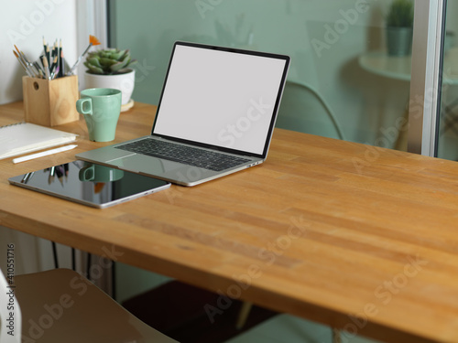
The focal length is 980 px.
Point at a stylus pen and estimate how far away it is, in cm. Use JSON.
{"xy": [44, 154], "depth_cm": 193.6}
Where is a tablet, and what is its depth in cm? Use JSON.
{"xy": [89, 184], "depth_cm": 177.7}
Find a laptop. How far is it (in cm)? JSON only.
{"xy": [206, 117], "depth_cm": 198.9}
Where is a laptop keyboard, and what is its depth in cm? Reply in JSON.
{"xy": [183, 154], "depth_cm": 192.9}
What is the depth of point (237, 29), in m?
2.245
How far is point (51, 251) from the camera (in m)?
2.475
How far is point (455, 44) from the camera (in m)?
1.962
